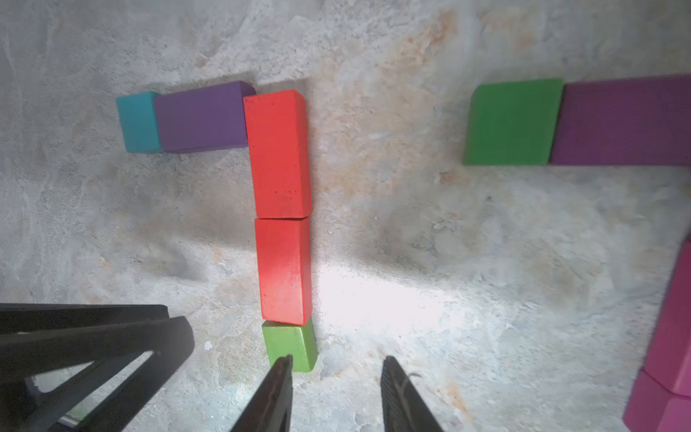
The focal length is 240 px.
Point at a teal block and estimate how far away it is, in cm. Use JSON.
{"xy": [136, 122], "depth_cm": 14.9}
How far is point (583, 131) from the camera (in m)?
0.095
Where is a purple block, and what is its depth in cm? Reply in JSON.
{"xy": [202, 116], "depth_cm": 13.6}
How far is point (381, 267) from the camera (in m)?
0.143
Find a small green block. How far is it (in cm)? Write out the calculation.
Pixel: (289, 347)
Endpoints: (266, 347), (316, 345)
Span in pixels = √((316 − 266)² + (347 − 345)²) = 50 px
True span ≈ 3.3 cm
Distance = focal length × true span ÷ span in pixels = 240 × 3.3 ÷ 50 = 15.8 cm
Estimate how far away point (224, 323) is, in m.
0.185
